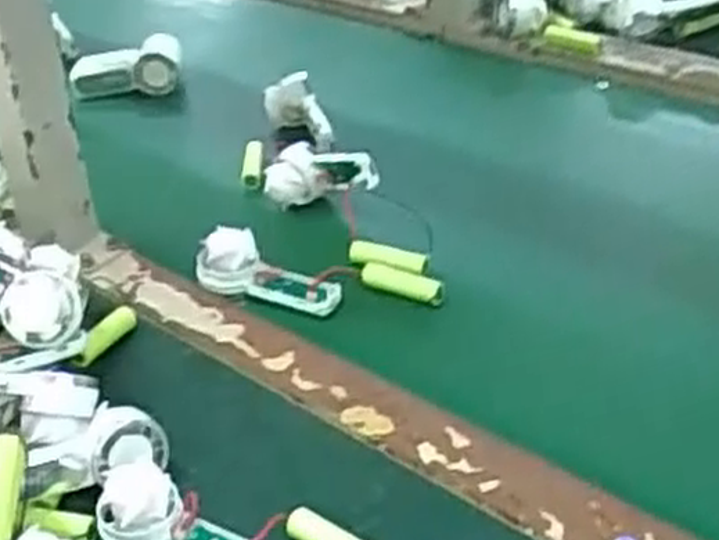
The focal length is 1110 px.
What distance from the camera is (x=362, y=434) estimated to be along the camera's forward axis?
584 millimetres

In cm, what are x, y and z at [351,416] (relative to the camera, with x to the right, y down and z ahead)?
(-0.5, 7.8, 59.5)

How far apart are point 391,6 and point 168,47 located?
22.4 centimetres

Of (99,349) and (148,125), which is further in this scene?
(148,125)

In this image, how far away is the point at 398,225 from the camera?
70.8cm

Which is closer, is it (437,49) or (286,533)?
(286,533)

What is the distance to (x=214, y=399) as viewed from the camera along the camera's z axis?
60.9cm

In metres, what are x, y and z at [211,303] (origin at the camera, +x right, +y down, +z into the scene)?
(-0.094, 0.022, 0.698)

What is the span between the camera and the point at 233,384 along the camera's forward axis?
2.039ft

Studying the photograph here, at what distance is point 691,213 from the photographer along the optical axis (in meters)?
0.742

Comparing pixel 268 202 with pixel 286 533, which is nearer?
pixel 286 533

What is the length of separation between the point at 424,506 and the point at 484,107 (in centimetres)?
41.5

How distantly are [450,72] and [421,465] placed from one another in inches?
17.89

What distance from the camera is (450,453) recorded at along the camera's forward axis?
566 millimetres

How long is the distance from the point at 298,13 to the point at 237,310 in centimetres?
54.0

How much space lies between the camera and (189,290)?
706 millimetres

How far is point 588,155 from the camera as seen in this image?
0.809 metres

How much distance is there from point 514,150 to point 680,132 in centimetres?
11.6

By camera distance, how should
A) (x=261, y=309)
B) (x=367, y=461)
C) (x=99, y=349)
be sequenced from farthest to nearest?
(x=261, y=309) > (x=99, y=349) > (x=367, y=461)

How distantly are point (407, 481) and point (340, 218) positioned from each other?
279 millimetres

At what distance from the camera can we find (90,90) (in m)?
1.018

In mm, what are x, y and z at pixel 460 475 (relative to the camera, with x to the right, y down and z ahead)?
(49, 101, 551)

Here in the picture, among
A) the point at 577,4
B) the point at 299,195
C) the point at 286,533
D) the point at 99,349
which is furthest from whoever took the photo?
the point at 577,4
